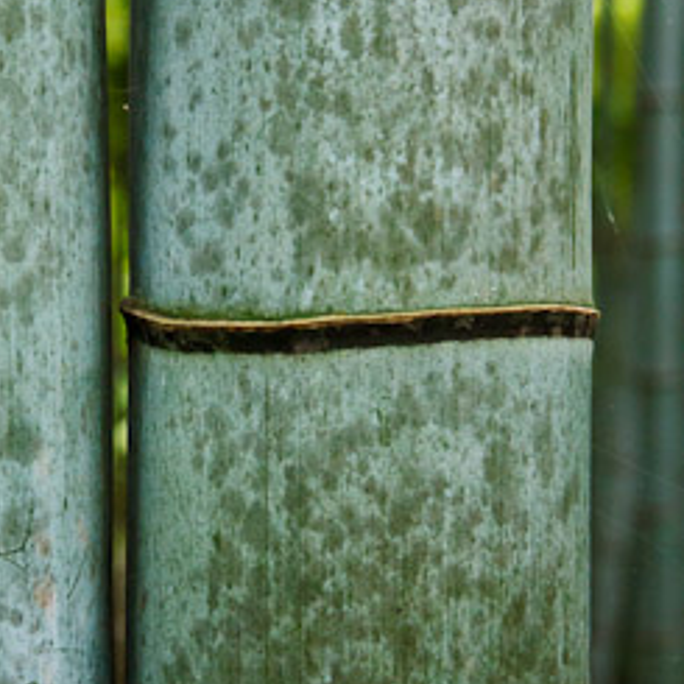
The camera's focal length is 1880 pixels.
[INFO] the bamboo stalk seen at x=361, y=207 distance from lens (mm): 469
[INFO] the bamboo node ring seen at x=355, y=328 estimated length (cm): 11.7
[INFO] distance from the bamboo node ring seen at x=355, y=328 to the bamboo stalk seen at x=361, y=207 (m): 0.030
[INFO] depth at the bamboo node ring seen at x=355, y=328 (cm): 47.0
